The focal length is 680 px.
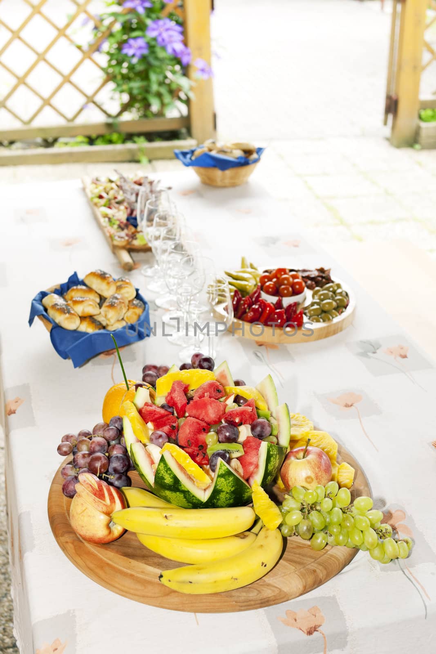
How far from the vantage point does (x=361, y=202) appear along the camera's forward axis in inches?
168

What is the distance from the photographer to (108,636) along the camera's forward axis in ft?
3.01

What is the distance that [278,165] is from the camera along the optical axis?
4898 mm

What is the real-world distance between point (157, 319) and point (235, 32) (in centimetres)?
855

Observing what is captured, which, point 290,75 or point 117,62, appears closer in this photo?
point 117,62

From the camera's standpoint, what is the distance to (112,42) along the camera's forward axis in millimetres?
4672

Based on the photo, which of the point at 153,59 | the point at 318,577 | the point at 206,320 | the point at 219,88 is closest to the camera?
the point at 318,577

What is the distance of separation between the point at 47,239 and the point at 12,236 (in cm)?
13

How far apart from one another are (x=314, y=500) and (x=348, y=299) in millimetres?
840

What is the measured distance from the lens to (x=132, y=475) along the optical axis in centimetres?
116

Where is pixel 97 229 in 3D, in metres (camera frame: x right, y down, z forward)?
(-0.41, -0.33, 2.30)

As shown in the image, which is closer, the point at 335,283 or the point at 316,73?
the point at 335,283

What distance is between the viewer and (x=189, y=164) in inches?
101

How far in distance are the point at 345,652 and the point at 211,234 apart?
151 cm

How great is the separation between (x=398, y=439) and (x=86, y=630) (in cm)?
67

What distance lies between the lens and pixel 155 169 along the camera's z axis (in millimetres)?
4816

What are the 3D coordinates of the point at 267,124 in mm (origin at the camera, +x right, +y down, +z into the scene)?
(408, -1679, 5648)

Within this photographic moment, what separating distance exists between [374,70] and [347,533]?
6.99 m

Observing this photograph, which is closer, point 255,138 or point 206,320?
point 206,320

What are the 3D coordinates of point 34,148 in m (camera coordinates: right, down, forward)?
(-1.36, -1.32, 5.04)

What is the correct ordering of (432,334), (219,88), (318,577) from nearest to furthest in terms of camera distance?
(318,577), (432,334), (219,88)

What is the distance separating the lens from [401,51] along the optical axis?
485 cm

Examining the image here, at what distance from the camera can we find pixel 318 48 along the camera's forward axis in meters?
8.13
